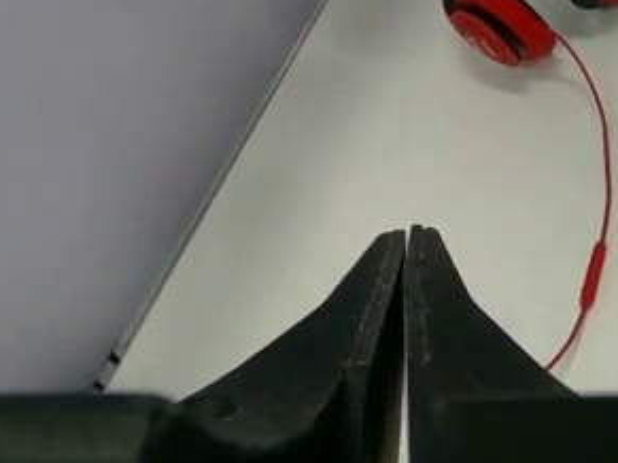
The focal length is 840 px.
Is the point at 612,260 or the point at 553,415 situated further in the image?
the point at 612,260

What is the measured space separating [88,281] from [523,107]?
47.7cm

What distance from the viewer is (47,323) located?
861mm

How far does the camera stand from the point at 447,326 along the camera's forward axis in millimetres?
97

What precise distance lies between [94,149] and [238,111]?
0.15m

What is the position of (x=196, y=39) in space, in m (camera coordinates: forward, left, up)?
(0.848, 0.111, 0.193)

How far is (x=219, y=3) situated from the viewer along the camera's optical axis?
848 mm

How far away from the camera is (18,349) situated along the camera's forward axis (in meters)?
0.85

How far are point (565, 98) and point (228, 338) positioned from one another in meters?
0.34

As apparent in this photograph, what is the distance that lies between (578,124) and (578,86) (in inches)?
1.30

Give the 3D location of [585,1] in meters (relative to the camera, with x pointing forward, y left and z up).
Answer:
(0.532, -0.184, 0.154)

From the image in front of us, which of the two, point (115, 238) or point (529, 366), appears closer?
point (529, 366)

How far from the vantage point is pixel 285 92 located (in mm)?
838

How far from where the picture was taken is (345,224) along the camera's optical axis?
68.5cm

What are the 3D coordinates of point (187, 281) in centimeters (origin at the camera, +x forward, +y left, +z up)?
(81.4, 10.9, -4.4)

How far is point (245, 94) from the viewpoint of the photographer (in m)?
0.89

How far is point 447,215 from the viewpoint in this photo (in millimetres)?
605

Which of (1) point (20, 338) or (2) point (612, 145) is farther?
(1) point (20, 338)

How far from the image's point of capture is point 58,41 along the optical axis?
785 millimetres

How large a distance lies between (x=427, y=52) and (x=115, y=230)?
0.36 metres

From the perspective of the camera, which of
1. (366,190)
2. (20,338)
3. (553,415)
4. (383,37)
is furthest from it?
(20,338)

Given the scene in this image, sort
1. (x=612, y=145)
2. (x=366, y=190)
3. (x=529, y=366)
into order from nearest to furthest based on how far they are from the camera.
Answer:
(x=529, y=366)
(x=612, y=145)
(x=366, y=190)

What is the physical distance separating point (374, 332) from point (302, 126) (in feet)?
2.30
